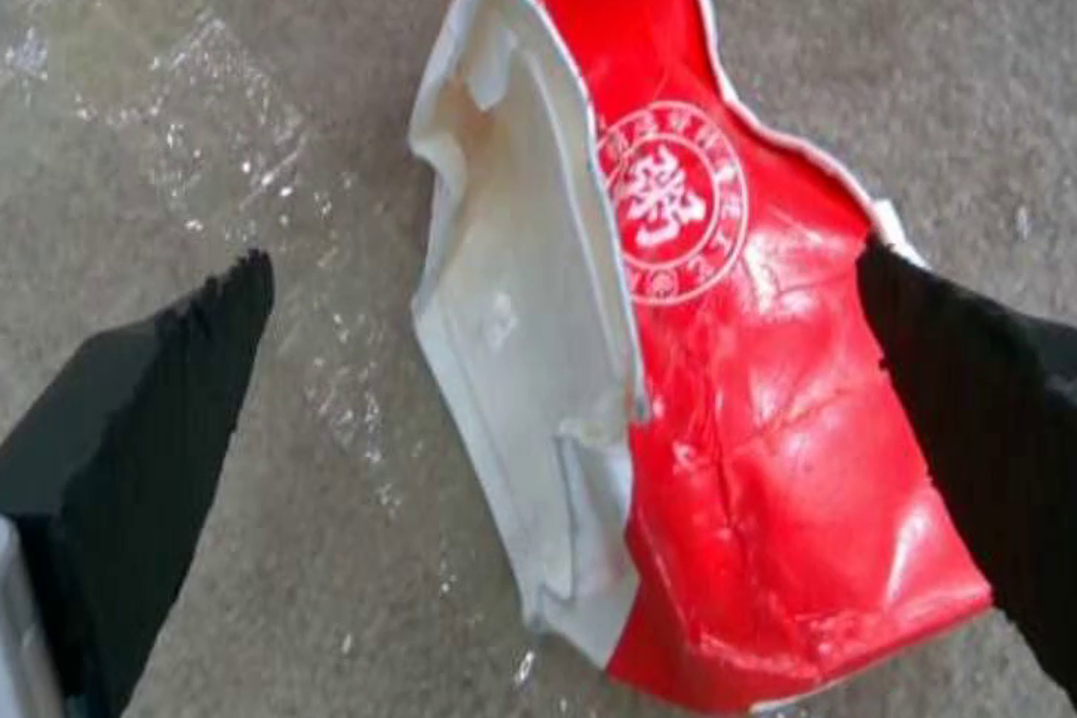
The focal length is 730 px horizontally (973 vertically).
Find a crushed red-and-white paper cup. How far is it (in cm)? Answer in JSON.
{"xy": [749, 395], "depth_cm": 14.3}
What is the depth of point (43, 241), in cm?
20.3
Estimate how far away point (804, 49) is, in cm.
21.9
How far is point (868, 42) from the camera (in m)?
0.219
